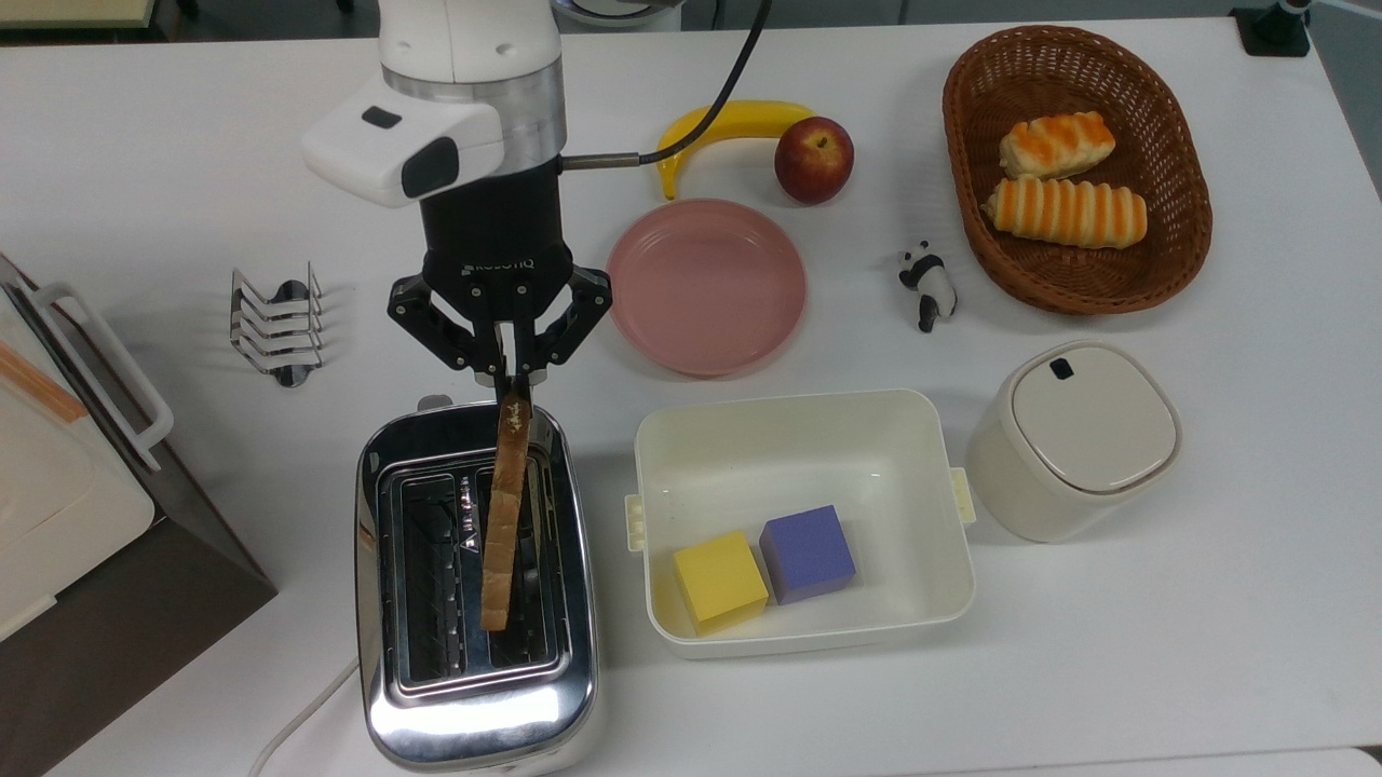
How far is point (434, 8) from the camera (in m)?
0.423
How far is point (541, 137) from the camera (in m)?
0.474
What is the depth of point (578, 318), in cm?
56.5
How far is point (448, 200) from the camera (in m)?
0.486
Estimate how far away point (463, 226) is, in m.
0.493
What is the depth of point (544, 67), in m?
0.457
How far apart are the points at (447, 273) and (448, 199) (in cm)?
6.1
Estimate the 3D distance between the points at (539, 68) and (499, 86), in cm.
2.3
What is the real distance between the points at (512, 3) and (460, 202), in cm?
10.2
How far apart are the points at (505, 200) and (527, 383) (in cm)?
14.1
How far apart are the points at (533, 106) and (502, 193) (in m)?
0.048
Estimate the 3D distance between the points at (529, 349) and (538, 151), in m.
0.137
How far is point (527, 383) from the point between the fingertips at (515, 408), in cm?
3.0
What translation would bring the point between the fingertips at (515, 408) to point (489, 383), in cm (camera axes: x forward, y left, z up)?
-2.3, 1.2, 1.6
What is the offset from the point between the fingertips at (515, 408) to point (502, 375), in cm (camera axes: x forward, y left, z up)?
-2.9, 0.3, 2.1
